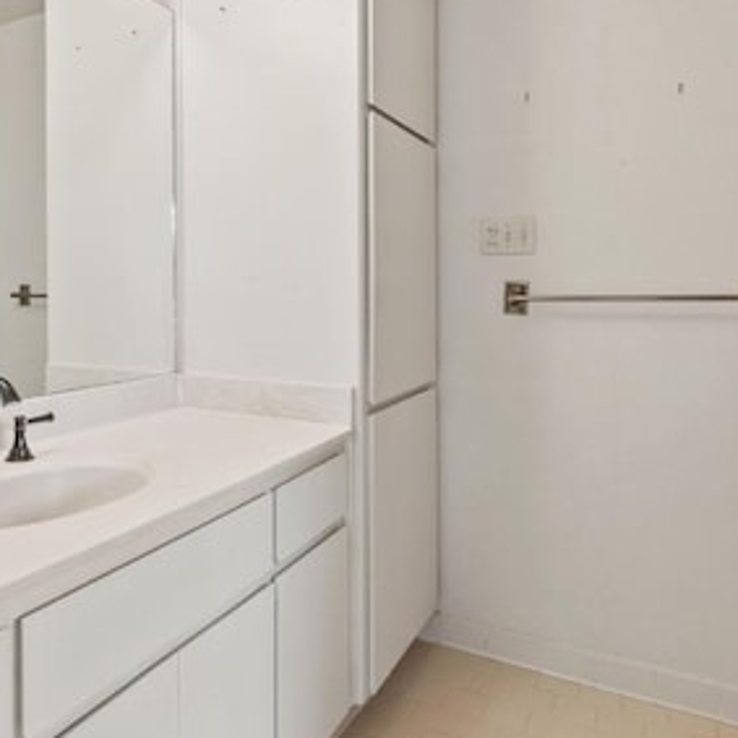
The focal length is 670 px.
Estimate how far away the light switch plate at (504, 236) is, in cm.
211.3
